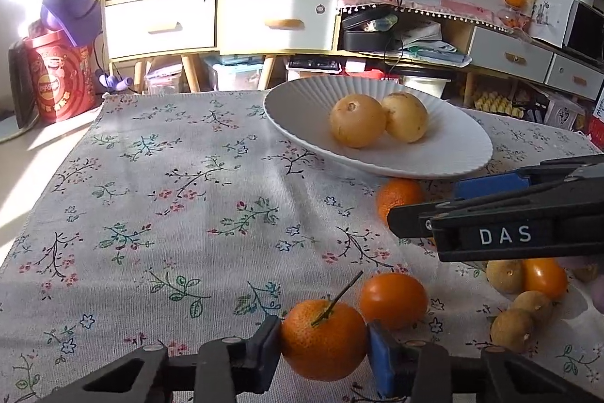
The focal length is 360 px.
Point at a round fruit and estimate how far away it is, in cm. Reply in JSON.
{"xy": [393, 300], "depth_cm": 17.1}
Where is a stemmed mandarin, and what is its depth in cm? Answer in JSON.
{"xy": [324, 340], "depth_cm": 12.5}
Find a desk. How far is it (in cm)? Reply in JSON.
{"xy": [165, 212], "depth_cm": 22.5}
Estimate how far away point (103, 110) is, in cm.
32.6
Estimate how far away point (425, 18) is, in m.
1.09
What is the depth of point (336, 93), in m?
0.35
